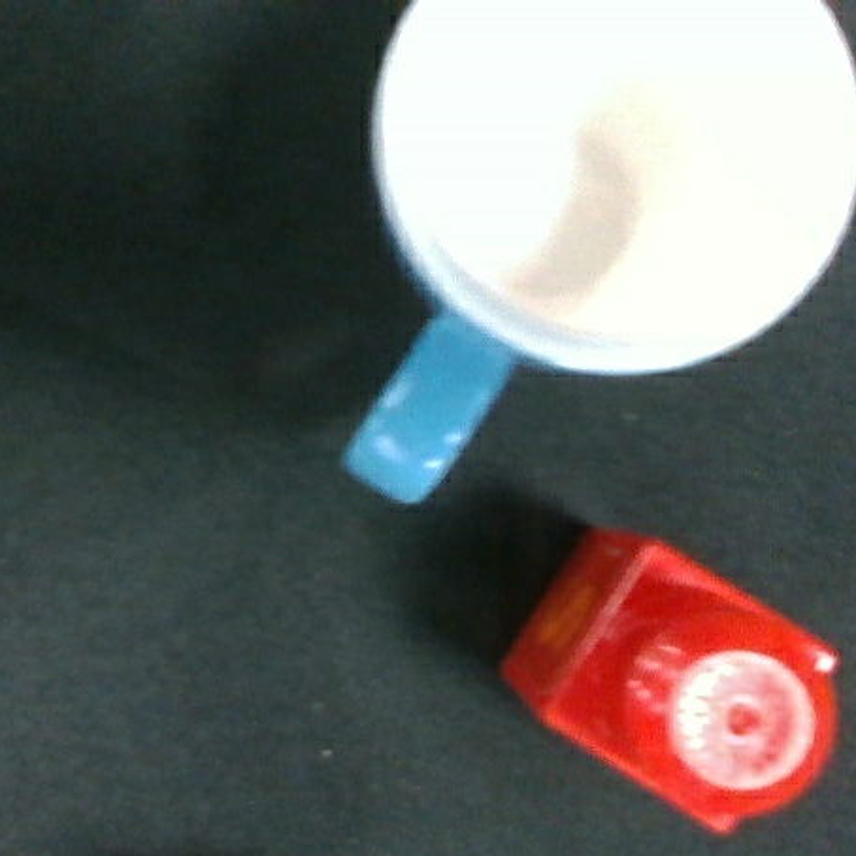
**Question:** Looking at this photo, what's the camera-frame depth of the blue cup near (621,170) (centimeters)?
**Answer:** Seen from the camera, the blue cup near (621,170) lies at a depth of 19.5 cm.

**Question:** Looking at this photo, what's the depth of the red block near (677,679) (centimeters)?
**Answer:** Seen from the camera, the red block near (677,679) lies at a depth of 15.0 cm.

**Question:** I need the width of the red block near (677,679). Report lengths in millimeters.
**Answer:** To grasp the red block near (677,679), the gripper must open about 31 mm.

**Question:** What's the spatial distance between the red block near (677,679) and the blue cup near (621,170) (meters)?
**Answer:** distance from the red block near (677,679) to the blue cup near (621,170) is roughly 0.090 m

